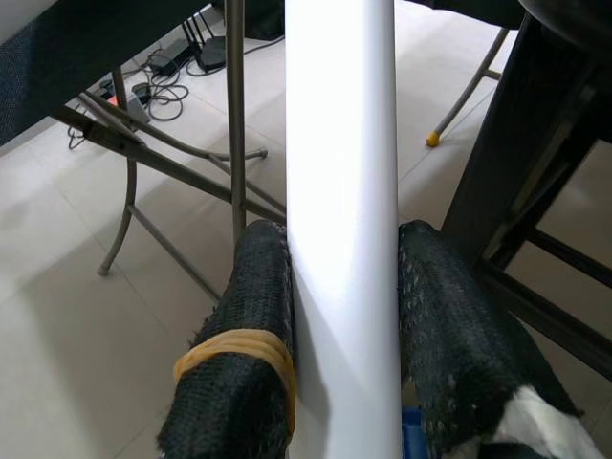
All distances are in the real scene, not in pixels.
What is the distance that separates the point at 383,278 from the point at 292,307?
0.020m

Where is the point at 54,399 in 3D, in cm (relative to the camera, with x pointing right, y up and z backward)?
(-56.0, -39.7, -84.5)

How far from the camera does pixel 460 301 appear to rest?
0.063 meters

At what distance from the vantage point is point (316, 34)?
0.093 meters

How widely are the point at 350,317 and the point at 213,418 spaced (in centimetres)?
3.3

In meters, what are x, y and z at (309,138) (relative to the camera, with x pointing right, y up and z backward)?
(0.001, 0.019, -0.089)

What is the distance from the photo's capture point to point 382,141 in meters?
0.090

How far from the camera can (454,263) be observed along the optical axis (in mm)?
73

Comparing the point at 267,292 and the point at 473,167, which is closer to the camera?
the point at 267,292

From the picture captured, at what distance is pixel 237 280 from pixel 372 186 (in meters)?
0.036

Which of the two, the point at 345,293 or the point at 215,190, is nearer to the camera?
the point at 345,293

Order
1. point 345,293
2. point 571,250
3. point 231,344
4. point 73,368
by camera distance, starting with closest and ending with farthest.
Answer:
point 231,344 < point 345,293 < point 571,250 < point 73,368

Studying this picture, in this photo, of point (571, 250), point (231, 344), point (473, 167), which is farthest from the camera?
point (571, 250)

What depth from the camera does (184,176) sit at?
0.568 metres

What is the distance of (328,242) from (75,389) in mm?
1000

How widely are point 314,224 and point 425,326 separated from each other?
31mm

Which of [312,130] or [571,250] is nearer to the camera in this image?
[312,130]

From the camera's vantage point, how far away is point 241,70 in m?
0.486

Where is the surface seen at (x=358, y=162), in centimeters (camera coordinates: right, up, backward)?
(1.1, 1.3, -8.5)

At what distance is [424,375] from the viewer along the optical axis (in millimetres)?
64

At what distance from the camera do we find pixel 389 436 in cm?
7.5

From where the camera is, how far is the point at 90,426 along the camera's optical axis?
805 millimetres

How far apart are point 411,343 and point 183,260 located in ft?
2.594
